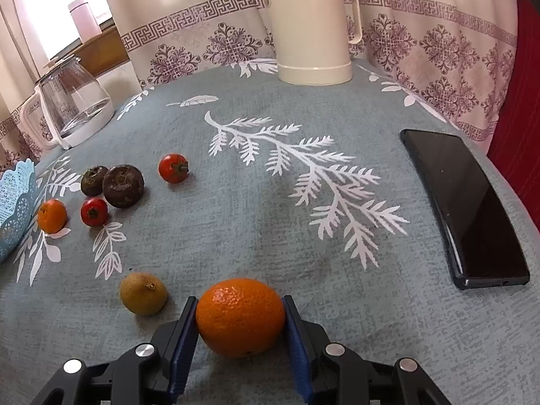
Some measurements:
Advising a photographer using on-camera flash on two matching objects: which risks being underexposed, the small red tomato at (x=173, y=167) or the yellowish fruit at (x=144, y=294)?
(1) the small red tomato
(2) the yellowish fruit
-> (1) the small red tomato
Told to pick the object farther left in the photo, which should the robot choose: the large orange at (x=241, y=314) or the yellowish fruit at (x=144, y=294)?
(1) the yellowish fruit
(2) the large orange
-> (1) the yellowish fruit
Once the picture is rotated 180 degrees, which would have the smaller top-origin y pixel value, the small red tomato at (x=173, y=167) or the large orange at (x=241, y=314)?
(1) the small red tomato
(2) the large orange
-> (2) the large orange
Is it wrong to say that the yellowish fruit at (x=144, y=294) sits left of the large orange at (x=241, y=314) from the camera's point of view?
(1) no
(2) yes
-> (1) no
If the photo were a map with north at the top, would the small red tomato at (x=173, y=167) be north of the large orange at (x=241, y=314)?
(1) yes
(2) no
-> (1) yes
